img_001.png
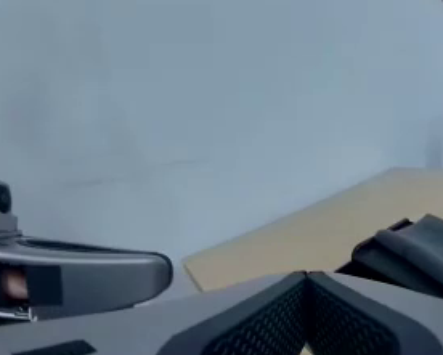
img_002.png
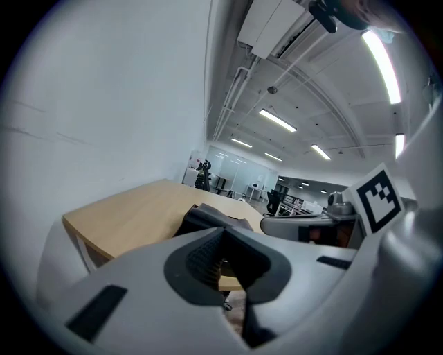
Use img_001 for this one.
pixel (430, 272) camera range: 207mm
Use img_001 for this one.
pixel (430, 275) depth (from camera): 205mm
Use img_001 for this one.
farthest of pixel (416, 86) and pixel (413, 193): Pixel (416, 86)
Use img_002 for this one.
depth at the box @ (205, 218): 374mm
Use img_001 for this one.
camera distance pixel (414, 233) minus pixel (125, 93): -251mm
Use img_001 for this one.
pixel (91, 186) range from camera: 525mm
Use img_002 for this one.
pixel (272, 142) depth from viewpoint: 4595mm
